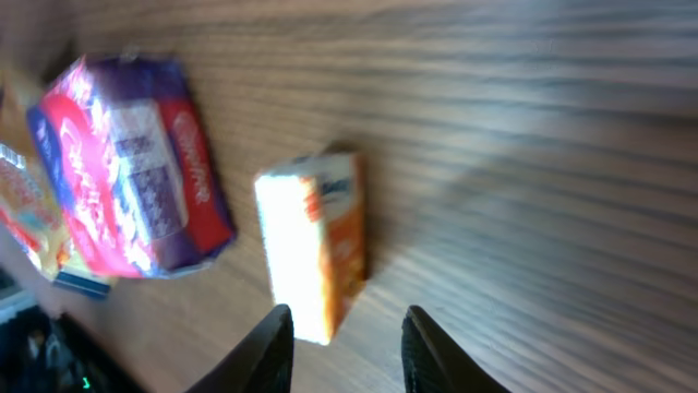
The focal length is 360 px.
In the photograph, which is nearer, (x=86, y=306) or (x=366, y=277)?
(x=366, y=277)

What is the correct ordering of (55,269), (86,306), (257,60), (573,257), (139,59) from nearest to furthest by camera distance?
(573,257), (257,60), (139,59), (55,269), (86,306)

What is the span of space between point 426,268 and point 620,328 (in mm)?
77

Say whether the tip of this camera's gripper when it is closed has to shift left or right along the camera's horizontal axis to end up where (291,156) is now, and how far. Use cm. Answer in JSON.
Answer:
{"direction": "left", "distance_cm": 3.0}

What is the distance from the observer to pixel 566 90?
120mm

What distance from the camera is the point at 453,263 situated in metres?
0.16

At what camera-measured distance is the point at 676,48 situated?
10.3 centimetres

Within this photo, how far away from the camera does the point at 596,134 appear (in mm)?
119

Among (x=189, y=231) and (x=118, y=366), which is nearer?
(x=189, y=231)

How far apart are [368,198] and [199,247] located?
11.3cm

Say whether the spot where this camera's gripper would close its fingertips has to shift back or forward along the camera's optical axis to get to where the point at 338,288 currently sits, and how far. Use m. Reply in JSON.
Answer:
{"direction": "forward", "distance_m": 0.057}

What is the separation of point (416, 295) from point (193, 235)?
0.445 feet

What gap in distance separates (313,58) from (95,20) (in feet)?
0.66

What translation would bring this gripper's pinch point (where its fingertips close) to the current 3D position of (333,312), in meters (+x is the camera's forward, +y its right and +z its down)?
(0.051, -0.005, 0.014)

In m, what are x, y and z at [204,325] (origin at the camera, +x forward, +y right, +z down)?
(0.308, -0.124, 0.115)

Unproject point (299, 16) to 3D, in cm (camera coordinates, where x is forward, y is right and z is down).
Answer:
(16.7, -2.2, -8.4)

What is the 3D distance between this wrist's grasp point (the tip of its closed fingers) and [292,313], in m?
0.06

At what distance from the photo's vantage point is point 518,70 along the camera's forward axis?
0.413 feet

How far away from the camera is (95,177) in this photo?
202 mm

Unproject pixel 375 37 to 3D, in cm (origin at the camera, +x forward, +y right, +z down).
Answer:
(15.0, 1.3, -6.7)

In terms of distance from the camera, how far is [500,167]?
0.456 feet

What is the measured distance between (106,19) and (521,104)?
0.28 meters

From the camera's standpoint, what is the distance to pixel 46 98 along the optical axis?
21.6cm

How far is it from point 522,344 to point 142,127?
22.3cm

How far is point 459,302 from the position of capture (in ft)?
0.55

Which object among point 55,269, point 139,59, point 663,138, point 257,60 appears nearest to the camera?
point 663,138

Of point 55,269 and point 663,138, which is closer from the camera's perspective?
point 663,138
